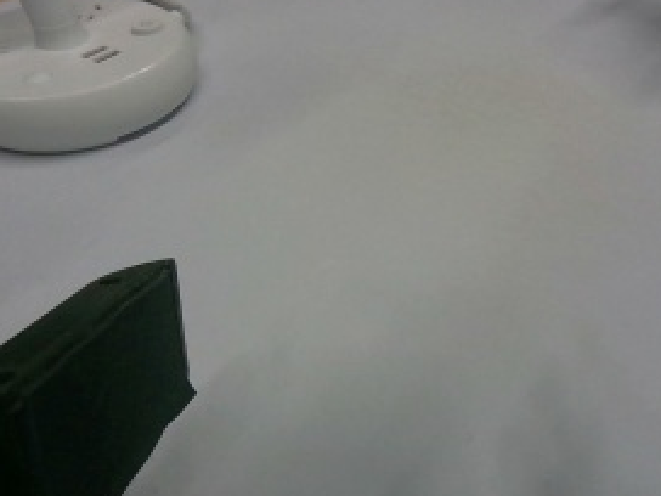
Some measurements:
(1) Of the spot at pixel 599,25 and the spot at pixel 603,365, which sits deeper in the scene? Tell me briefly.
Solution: That would be the spot at pixel 599,25.
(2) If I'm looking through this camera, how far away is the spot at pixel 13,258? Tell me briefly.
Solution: About 21.2 cm.
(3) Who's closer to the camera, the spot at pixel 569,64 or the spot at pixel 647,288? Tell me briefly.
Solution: I'd say the spot at pixel 647,288.
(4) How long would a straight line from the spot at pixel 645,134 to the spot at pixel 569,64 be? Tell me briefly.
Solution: Somewhere around 7.9 cm.
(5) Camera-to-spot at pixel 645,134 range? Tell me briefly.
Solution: About 25.3 cm from the camera.
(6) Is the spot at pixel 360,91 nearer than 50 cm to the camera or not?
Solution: Yes.
